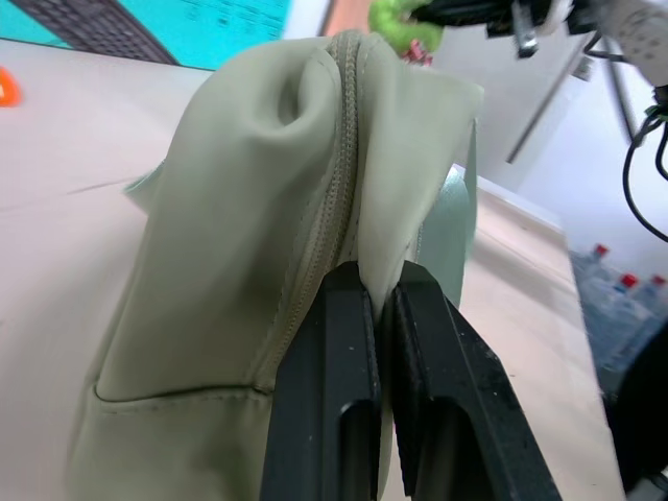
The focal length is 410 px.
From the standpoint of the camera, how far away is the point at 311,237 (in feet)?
0.31

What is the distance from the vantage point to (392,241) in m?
0.08

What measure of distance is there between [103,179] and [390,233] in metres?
0.31

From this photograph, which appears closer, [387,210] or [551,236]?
[387,210]

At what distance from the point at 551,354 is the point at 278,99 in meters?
0.34

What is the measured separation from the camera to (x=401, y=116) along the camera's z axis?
0.305ft

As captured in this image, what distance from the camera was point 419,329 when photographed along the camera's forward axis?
64 millimetres

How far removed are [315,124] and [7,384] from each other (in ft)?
0.55

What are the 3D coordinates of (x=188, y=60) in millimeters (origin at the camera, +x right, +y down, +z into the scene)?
(-234, -307, 654)

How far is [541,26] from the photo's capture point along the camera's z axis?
1.021ft

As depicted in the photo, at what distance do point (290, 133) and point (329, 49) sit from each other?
0.103 ft

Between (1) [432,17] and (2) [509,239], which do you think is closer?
(1) [432,17]

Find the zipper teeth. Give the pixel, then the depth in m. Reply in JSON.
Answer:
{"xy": [332, 205], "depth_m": 0.092}

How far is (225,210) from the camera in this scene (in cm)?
8.7

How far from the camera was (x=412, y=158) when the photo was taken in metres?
0.09

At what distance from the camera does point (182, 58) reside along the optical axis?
2.112 feet

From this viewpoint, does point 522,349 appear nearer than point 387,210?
No

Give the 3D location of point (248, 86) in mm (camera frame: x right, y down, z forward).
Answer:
(-19, -38, 94)
